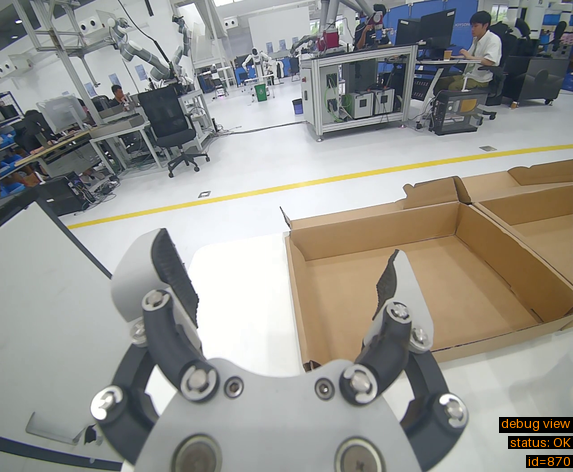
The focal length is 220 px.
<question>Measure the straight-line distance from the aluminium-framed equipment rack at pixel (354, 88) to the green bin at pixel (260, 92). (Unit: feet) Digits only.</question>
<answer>11.3</answer>
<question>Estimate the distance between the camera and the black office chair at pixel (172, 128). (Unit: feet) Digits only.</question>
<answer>9.1</answer>
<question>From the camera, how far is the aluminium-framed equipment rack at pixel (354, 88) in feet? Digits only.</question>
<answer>9.1</answer>
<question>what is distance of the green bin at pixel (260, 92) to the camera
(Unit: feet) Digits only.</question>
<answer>17.6</answer>
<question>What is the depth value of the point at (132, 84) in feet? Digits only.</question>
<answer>11.8</answer>
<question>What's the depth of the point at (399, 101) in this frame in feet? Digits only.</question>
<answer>9.1</answer>
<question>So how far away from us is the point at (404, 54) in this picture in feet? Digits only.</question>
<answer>8.0</answer>
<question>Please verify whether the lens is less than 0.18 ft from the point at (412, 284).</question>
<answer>no</answer>
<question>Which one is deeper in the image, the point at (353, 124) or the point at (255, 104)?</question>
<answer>point at (255, 104)</answer>
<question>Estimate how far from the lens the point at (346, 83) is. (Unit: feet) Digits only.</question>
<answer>9.2</answer>
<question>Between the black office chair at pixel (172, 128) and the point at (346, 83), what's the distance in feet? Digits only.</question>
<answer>7.9</answer>
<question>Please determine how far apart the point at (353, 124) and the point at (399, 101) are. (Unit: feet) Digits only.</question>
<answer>2.5</answer>
